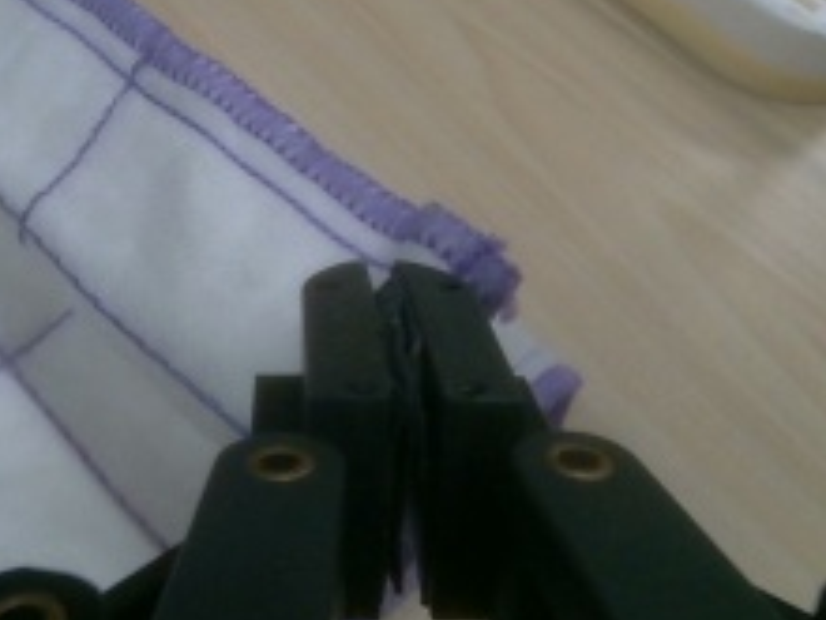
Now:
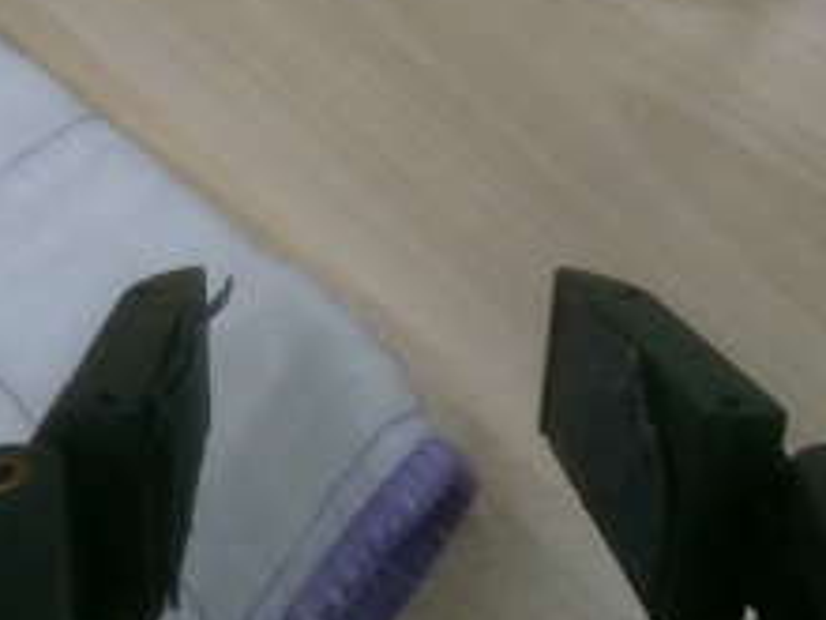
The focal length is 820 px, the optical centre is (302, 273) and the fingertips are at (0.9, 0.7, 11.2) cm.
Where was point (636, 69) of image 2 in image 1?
[677, 191]
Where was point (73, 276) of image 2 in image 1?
[259, 264]
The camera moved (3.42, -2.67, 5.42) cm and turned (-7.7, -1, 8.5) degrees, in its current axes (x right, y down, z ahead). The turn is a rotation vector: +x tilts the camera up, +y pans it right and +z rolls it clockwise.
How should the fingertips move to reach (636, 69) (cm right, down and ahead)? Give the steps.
In image 1: (677, 191)
Lens distortion: small
Corrected for the turn = (677, 191) rotated by (7.7, 1, -8.5) degrees = (680, 18)
Disparity in y = 18 - 69 = -51 px
Pixels from centre = 18 - 273 = -255 px
Depth = (focal length × move down - pixels from centre × move ahead) / disparity = (820 × (-2.67) - (-255) × 5.42) / (-51) = (-2189.4 - (-1382.1)) / (-51) = -807.3 / (-51) = 15.8 cm
Right of the camera = (x - centre x) × depth / focal length = (636 - 302) × 15.8 / 820 = 6.4 cm
Down from the camera = (y - centre y) × depth / focal length = (69 - 273) × 15.8 / 820 = -3.9 cm
Offset = (right, down, depth) - fingertips = (6.4, -3.9, 15.8) - (0.9, 0.7, 11.2) = (5.5, -4.6, 4.6) cm
Between the fingers? no
